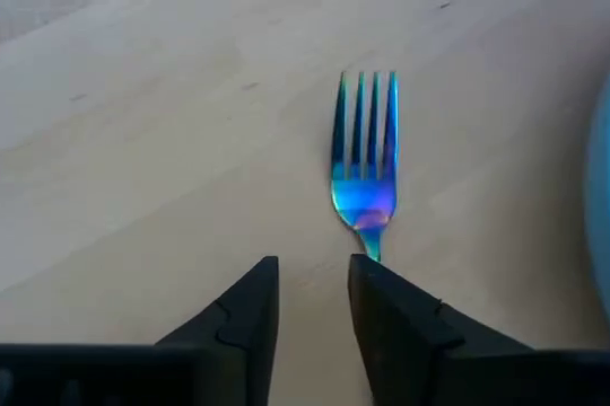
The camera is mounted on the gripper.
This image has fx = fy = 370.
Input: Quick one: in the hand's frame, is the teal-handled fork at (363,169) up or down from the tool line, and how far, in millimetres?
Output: up: 23
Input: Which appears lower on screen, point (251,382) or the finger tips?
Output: point (251,382)
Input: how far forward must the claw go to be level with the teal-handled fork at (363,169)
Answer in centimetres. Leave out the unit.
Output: 3.0
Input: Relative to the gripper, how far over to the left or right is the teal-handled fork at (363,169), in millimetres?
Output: right: 22
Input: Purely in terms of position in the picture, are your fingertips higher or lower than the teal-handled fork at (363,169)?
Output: lower
